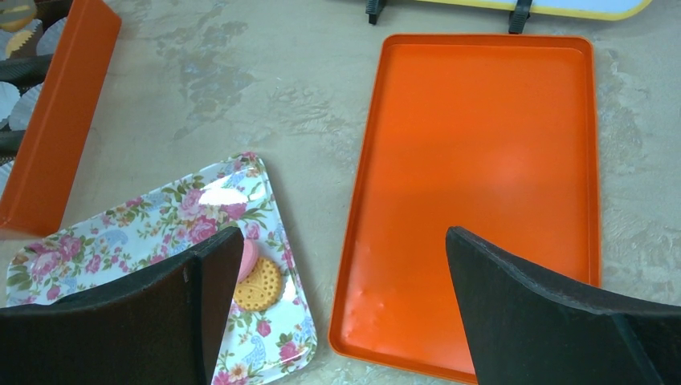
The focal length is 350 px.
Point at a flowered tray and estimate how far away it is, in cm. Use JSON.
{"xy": [161, 217], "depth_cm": 36.2}
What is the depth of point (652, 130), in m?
0.301
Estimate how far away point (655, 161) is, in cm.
29.2
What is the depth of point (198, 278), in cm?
10.5
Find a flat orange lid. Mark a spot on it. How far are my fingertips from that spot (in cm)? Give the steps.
Where the fingertips would meet: pixel (343, 234), depth ≈ 15.0 cm
Flat orange lid: pixel (482, 177), depth ≈ 31.6 cm
Forward = object depth − fingertip depth = 31.6 − 15.0 = 16.6 cm
Right of the fingertips ≈ 12.4 cm
Down from the fingertips ≈ -3.4 cm
Total distance = √(forward² + right² + down²) = √(16.6² + 12.4² + (-3.4)²) = 21.0 cm
